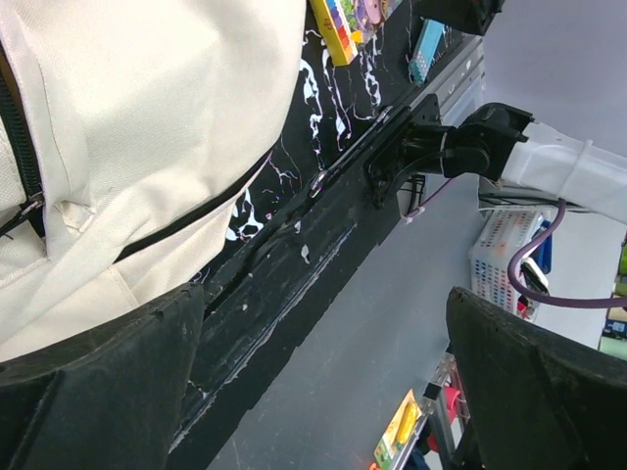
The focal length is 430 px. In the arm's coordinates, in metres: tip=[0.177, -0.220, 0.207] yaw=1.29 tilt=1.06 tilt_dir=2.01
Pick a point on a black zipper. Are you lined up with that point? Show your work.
Black zipper: at (5, 109)
Where the gripper would land if lowered straight down: (98, 225)
Gap right in the picture ≈ -0.053 m
Gap up in the picture ≈ 0.062 m
Picture right, in the arm's axes = (cos(yaw), sin(yaw)) = (cos(1.29), sin(1.29)) = (0.277, 0.961)
Picture up, in the arm's axes = (-sin(yaw), cos(yaw)) = (-0.961, 0.277)
Move = gap right * picture right + gap up * picture up = -0.053 * (0.277, 0.961) + 0.062 * (-0.961, 0.277) = (-0.074, -0.034) m
Goal = tip + move = (0.177, -0.220) + (-0.074, -0.034) = (0.103, -0.254) m
Length of the move = sqrt((-0.074)^2 + (-0.034)^2) = 0.081 m
Lined up (within 0.02 m)? 0.081 >= 0.02, so no
